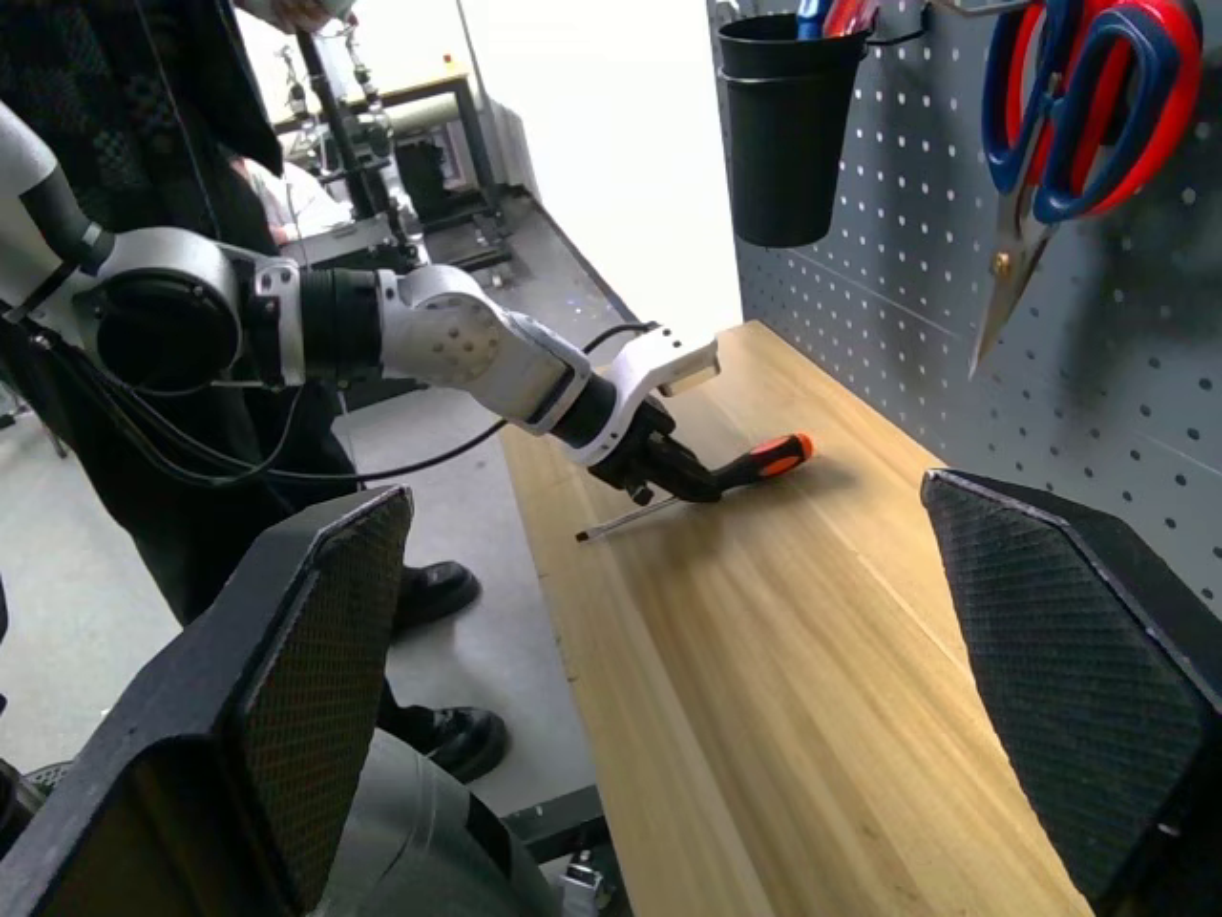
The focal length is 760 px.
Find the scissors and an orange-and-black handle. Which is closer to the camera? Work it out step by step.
Scissors: at (1104, 52), depth ≈ 25.2 cm
Orange-and-black handle: at (778, 457), depth ≈ 51.9 cm
Comparison: 25.2 < 51.9
Closer to the camera: scissors
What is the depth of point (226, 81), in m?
0.756
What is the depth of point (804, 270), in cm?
65.2
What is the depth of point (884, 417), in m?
0.580
